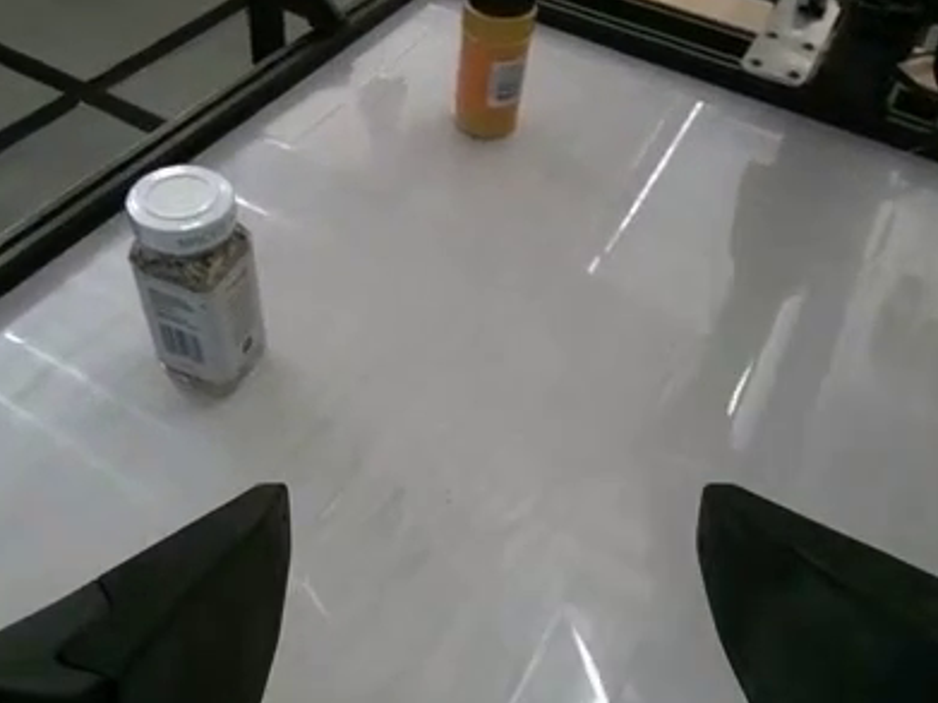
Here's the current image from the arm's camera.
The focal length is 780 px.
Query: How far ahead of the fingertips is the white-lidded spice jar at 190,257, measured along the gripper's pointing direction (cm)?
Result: 23.3
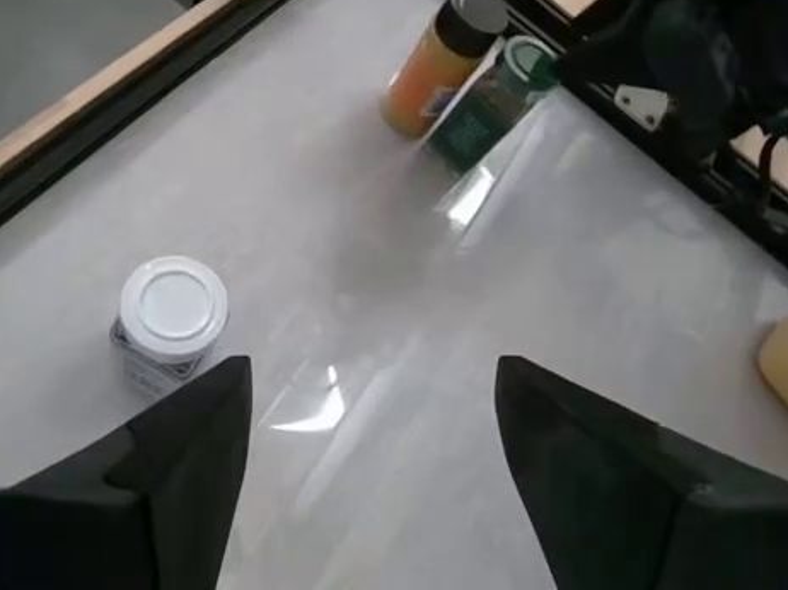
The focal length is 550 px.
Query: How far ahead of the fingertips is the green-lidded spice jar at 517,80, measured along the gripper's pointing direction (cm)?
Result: 30.1
